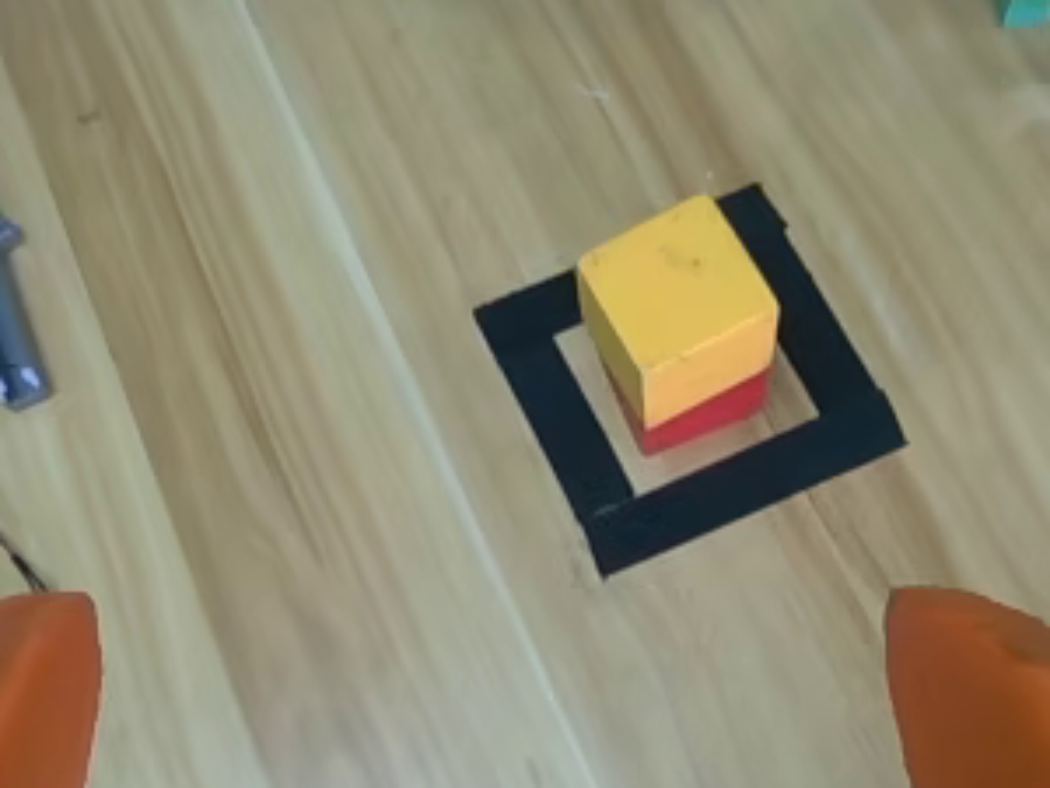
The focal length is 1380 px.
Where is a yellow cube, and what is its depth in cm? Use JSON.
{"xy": [677, 306], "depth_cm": 35.8}
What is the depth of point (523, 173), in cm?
46.6
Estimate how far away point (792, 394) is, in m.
0.429
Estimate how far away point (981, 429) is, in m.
0.416
